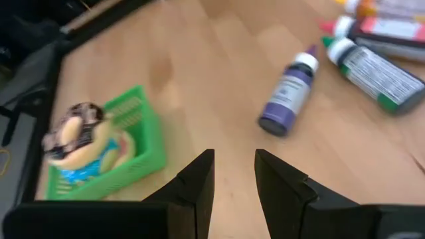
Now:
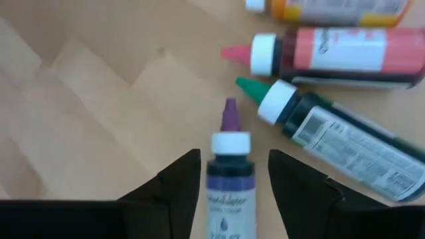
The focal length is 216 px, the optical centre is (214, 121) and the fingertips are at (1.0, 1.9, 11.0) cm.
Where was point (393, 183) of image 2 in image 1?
[399, 90]
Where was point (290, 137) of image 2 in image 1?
[342, 66]
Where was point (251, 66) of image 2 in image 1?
[333, 32]
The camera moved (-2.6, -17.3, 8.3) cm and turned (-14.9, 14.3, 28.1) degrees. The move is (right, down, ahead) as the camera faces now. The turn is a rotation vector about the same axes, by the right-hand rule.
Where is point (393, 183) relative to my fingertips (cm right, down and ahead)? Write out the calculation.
Same point in image 1: (399, 90)
Lens distortion: small
Without the rotation = (399, 90) rotated by (14.9, -14.3, -28.1) degrees = (291, -30)
Shift in y = -30 - 183 = -213 px
Pixels from centre = -30 - 121 = -151 px
Depth = (focal length * move down - pixels from centre * move ahead) / shift = (216 * (-17.3) - (-151) * 8.3) / (-213) = (-3736.8 - (-1253.3)) / (-213) = -2483.5 / (-213) = 11.7 cm
Right of the camera: about 9.9 cm
Down from the camera: about 3.4 cm
Offset = (right, down, depth) - fingertips = (9.9, 3.4, 11.7) - (1.0, 1.9, 11.0) = (8.9, 1.5, 0.7) cm
Would the fingertips close on that exact spot? no
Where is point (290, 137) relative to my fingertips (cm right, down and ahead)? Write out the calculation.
Same point in image 1: (342, 66)
Lens distortion: small
Without the rotation = (342, 66) rotated by (14.9, -14.3, -28.1) degrees = (236, -35)
Shift in y = -35 - 137 = -172 px
Pixels from centre = -35 - 121 = -156 px
Depth = (focal length * move down - pixels from centre * move ahead) / shift = (216 * (-17.3) - (-156) * 8.3) / (-172) = (-3736.8 - (-1294.8)) / (-172) = -2442 / (-172) = 14.2 cm
Right of the camera = (x - centre x) * depth / focal length = (290 - 214) * 14.2 / 216 = 5.0 cm
Down from the camera = (y - centre y) * depth / focal length = (137 - 121) * 14.2 / 216 = 1.1 cm
Offset = (right, down, depth) - fingertips = (5.0, 1.1, 14.2) - (1.0, 1.9, 11.0) = (4.0, -0.8, 3.2) cm
Would the fingertips close on that exact spot? no
